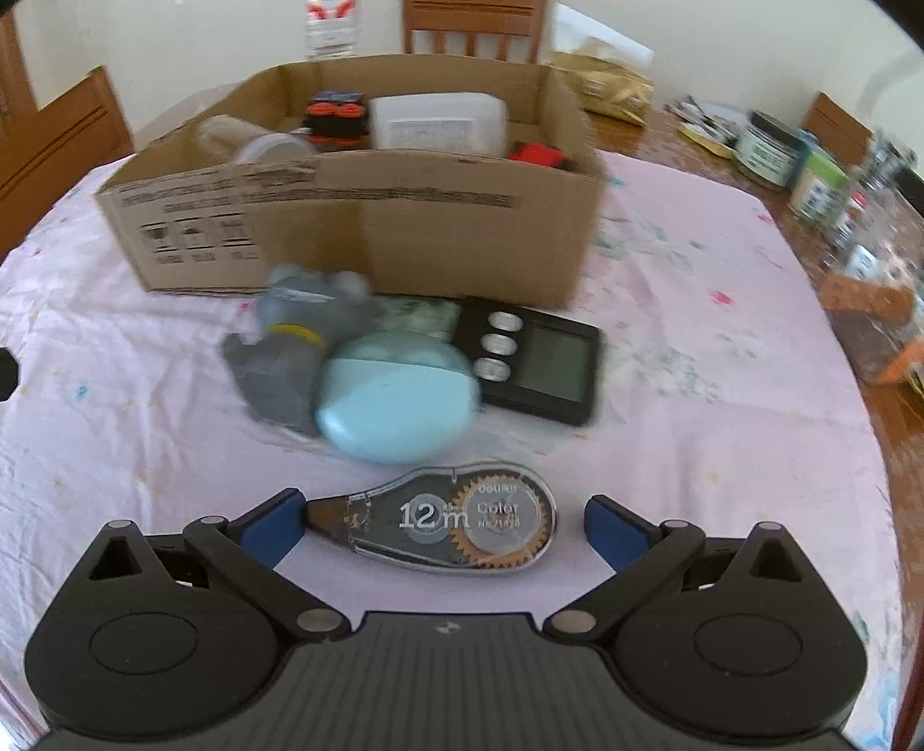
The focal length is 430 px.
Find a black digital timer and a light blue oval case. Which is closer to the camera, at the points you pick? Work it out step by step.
Black digital timer: pixel (537, 361), depth ≈ 17.9 cm
Light blue oval case: pixel (398, 404), depth ≈ 14.7 cm
Compare the depths: 14.7 < 17.9
Closer: light blue oval case
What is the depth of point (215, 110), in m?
0.225
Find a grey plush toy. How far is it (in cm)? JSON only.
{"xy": [294, 352], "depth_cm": 14.7}
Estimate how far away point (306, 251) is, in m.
0.182
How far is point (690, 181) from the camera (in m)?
0.312
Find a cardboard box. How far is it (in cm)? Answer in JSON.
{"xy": [357, 225], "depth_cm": 16.8}
